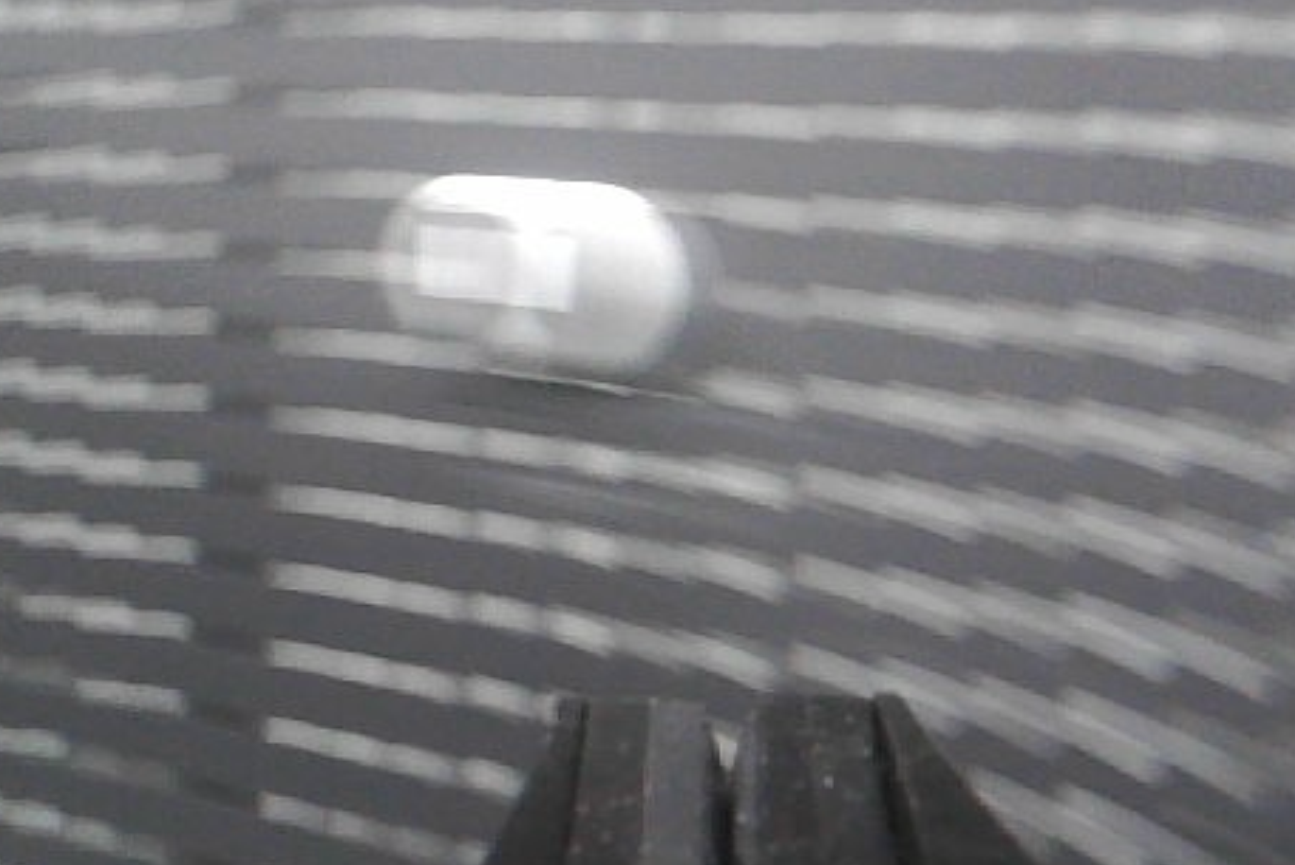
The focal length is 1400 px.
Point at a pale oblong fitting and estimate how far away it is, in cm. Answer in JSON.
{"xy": [536, 270], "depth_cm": 23.1}
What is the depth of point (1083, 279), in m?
0.236
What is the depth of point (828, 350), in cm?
25.2
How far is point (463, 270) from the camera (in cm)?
22.8
